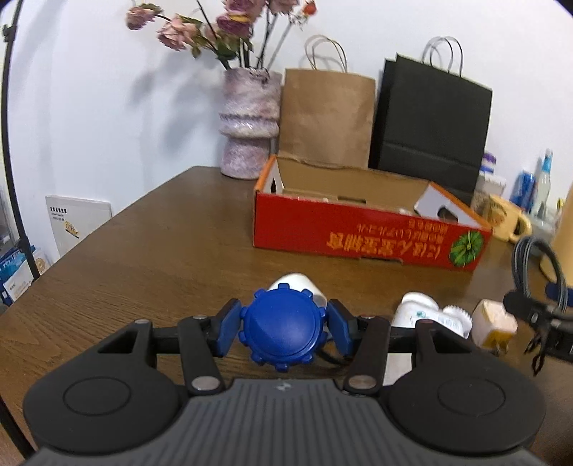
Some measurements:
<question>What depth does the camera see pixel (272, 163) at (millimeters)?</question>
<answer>432</answer>
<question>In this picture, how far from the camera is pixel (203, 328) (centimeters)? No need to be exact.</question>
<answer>10</answer>
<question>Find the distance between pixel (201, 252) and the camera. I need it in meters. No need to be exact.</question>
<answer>0.30</answer>
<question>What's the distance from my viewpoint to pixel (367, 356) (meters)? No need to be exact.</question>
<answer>0.07</answer>
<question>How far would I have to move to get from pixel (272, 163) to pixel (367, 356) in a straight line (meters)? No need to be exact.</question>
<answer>0.40</answer>
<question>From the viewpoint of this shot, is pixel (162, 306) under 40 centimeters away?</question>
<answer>Yes.</answer>
